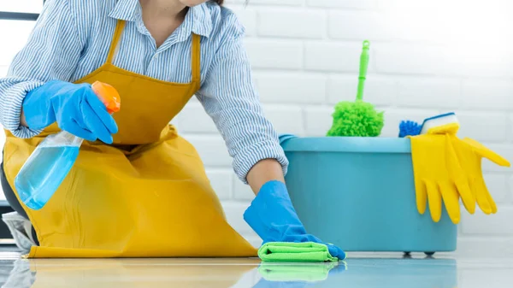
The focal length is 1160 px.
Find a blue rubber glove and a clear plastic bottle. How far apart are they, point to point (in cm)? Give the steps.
Blue rubber glove: at (280, 218), depth ≈ 212.6 cm
Clear plastic bottle: at (56, 158), depth ≈ 210.4 cm
Difference across the image ≈ 42.1 cm
Depth difference = 212.6 - 210.4 = 2.2 cm
Total distance = √(difference across the image² + depth difference²) = √(42.1² + 2.2²) = 42.2 cm
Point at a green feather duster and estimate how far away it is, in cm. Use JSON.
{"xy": [357, 110], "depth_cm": 253.5}
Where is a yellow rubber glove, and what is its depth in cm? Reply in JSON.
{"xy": [439, 176], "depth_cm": 246.1}
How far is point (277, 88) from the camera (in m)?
2.84
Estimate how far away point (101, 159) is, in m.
2.21
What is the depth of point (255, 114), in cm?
226.2
